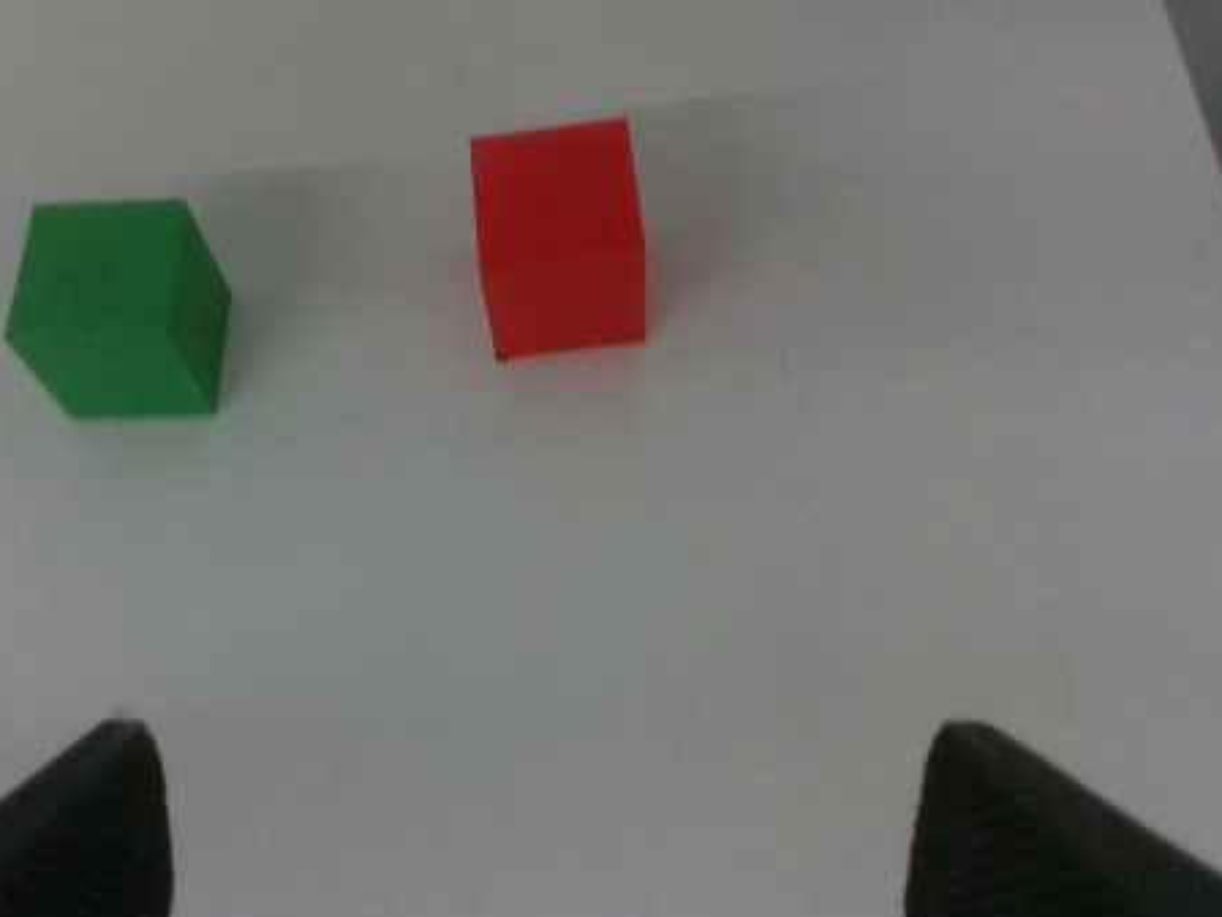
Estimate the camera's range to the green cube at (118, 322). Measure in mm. 375 mm
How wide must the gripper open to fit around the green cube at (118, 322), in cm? 7.2 cm
